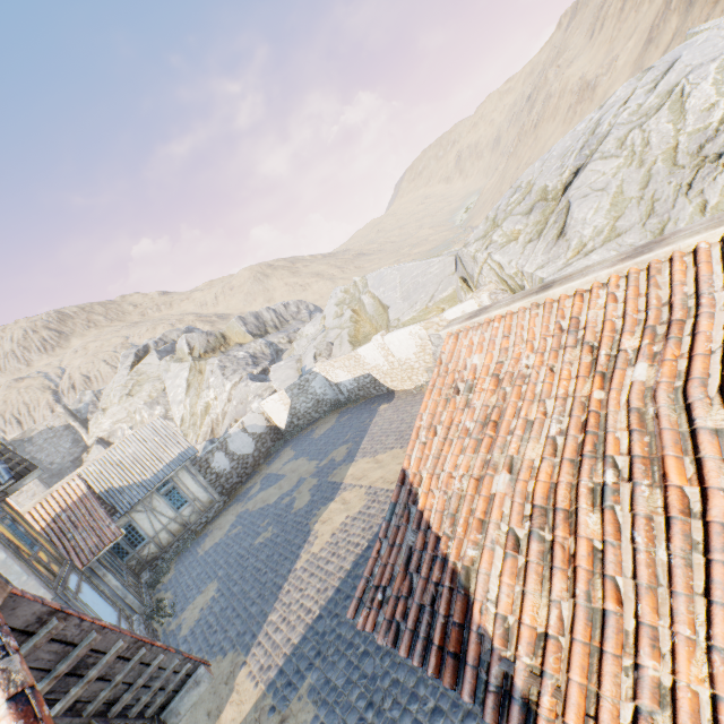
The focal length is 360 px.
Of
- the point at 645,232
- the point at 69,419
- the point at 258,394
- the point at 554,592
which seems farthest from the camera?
the point at 69,419

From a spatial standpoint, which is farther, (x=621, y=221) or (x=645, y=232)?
(x=621, y=221)

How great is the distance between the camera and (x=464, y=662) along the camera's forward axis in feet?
9.51

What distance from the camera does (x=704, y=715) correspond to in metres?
1.87

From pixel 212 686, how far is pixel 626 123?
20.6 meters

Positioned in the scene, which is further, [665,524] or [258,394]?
[258,394]

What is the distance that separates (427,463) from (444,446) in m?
0.31

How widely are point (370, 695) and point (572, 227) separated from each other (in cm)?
1261

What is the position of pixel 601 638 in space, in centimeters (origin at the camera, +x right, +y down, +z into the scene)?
(154, 178, 234)

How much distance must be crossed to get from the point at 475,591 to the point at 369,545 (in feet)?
24.9

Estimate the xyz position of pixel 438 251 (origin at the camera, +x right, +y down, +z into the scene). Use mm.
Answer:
(14673, -21195, 69562)

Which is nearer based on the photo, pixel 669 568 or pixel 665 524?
pixel 669 568

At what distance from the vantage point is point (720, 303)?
9.82 ft

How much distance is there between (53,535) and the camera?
14133 millimetres

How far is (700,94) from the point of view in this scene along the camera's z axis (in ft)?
32.4

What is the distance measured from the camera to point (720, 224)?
3330mm

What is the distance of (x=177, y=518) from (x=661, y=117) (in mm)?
26086

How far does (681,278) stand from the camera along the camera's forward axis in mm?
3355

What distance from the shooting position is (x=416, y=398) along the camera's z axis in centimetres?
1697

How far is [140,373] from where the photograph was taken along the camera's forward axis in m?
48.6

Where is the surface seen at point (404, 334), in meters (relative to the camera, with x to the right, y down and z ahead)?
(1.97, -1.28, 16.78)

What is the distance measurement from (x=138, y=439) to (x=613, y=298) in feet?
77.1

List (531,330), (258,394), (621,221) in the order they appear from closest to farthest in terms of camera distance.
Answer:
1. (531,330)
2. (621,221)
3. (258,394)
